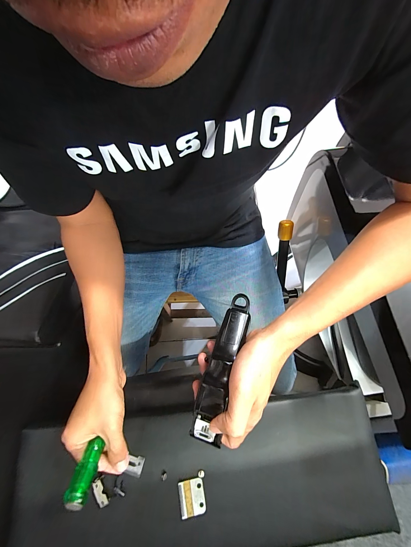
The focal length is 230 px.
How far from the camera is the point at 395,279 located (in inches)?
10.12

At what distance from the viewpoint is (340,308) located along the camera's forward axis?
256 millimetres

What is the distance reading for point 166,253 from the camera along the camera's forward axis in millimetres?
494

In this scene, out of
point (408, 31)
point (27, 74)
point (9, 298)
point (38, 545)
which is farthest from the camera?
point (9, 298)

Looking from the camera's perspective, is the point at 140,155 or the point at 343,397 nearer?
the point at 140,155

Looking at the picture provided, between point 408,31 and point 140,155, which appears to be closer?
point 408,31

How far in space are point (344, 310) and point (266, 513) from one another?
36.7 centimetres

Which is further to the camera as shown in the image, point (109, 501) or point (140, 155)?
point (109, 501)

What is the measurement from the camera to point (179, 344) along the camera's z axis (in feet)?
3.514

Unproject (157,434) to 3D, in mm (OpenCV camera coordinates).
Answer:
(-80, 271, 390)

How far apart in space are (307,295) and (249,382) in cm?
12.6

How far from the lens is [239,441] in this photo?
262 millimetres

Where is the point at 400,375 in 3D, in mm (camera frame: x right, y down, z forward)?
(242, 127, 288)

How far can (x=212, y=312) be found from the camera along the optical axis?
564mm

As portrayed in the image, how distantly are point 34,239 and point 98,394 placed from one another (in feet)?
1.869

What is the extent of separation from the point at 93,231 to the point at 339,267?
37.2 centimetres

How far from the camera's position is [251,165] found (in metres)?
0.285

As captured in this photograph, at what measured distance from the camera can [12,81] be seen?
0.625ft

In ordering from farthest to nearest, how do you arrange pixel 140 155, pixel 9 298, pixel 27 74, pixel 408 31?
pixel 9 298
pixel 140 155
pixel 27 74
pixel 408 31

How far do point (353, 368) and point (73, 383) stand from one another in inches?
25.28

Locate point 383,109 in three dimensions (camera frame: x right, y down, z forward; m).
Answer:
(0.167, -0.154, 0.217)

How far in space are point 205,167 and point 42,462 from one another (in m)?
0.503

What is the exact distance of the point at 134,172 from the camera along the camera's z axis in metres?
0.290
